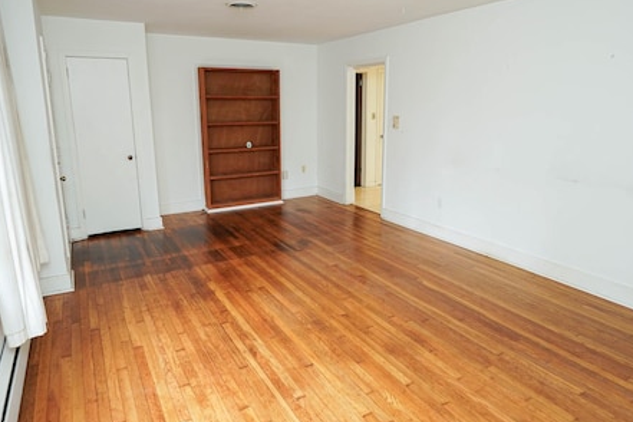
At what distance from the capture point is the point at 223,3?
3445 millimetres

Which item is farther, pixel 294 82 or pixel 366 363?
pixel 294 82

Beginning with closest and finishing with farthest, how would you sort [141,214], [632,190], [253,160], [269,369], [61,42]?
[269,369], [632,190], [61,42], [141,214], [253,160]

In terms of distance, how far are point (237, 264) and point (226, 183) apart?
237 cm

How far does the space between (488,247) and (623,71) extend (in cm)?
189

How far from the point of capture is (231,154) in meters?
5.88

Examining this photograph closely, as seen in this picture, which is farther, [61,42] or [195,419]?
[61,42]

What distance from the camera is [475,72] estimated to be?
386 centimetres

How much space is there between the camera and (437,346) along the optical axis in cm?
256

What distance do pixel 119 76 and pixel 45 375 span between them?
10.9 ft

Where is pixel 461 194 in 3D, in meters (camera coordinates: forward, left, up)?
(4.24, -1.55, 0.19)

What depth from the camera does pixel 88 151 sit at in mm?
4475

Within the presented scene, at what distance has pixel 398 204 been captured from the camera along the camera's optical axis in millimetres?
5104

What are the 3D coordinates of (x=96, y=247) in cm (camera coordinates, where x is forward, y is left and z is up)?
(434, 239, -39)

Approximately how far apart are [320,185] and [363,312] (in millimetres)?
3854

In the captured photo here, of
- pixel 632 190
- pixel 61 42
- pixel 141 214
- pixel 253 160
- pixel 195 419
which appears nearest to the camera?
pixel 195 419

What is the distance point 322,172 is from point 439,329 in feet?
13.5

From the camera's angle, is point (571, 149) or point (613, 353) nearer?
point (613, 353)

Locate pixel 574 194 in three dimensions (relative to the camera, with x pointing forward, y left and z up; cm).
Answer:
(325, -211, 14)

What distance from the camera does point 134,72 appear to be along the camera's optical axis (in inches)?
176

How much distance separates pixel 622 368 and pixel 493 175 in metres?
1.97

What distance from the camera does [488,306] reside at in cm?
306

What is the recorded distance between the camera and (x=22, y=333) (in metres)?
2.19
